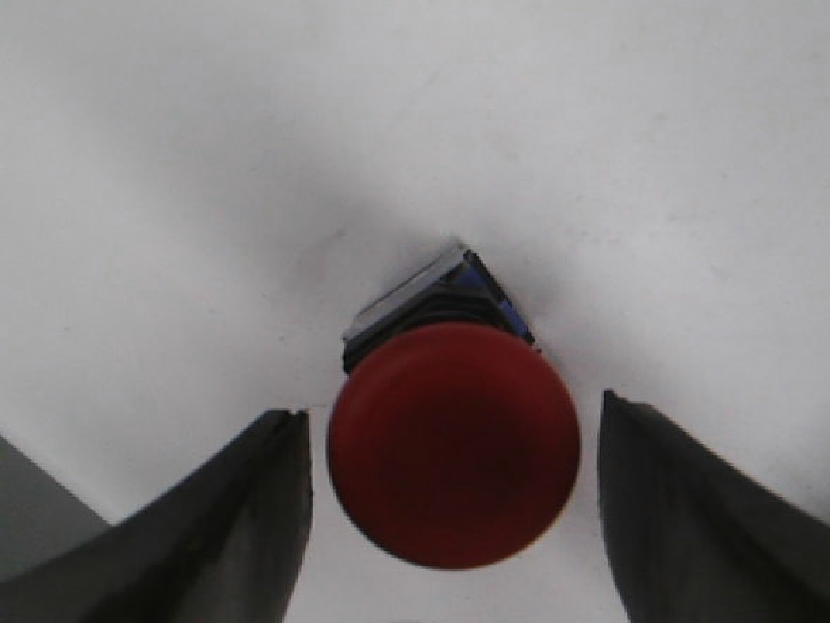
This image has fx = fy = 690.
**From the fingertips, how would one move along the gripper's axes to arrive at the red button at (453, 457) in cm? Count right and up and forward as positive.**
0.0, 1.4, -1.0

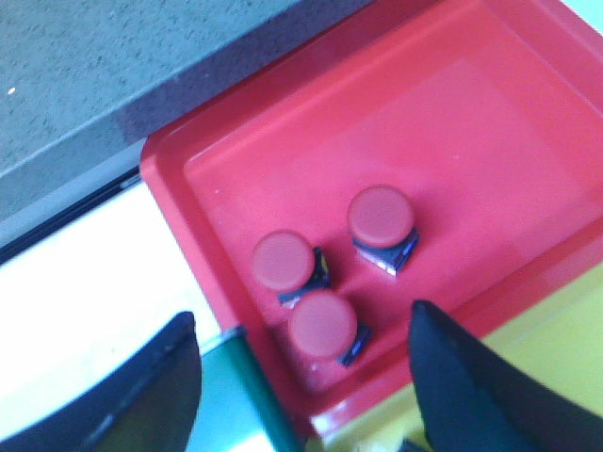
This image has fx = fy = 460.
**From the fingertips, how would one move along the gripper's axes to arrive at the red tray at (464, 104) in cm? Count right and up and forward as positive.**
12.4, 2.7, 25.9

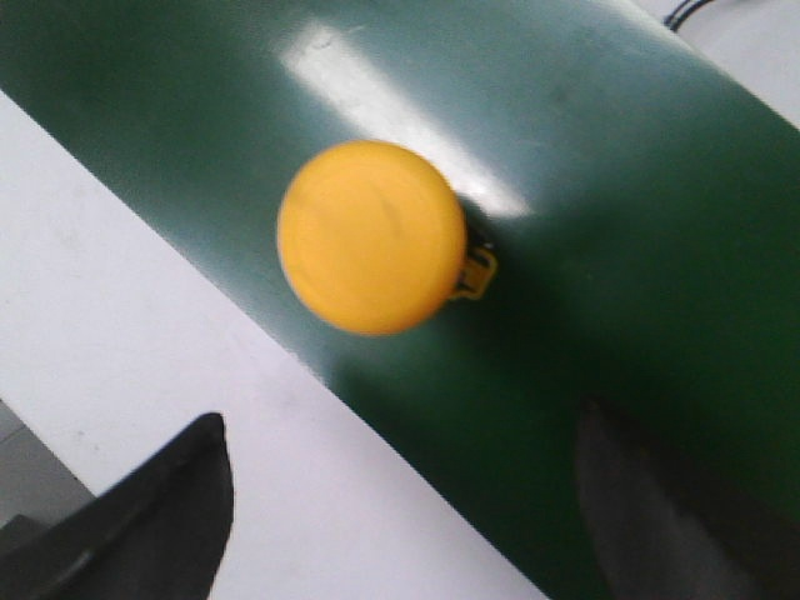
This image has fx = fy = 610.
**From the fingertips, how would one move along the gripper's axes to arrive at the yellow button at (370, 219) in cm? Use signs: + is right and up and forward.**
-0.6, 4.7, -0.6

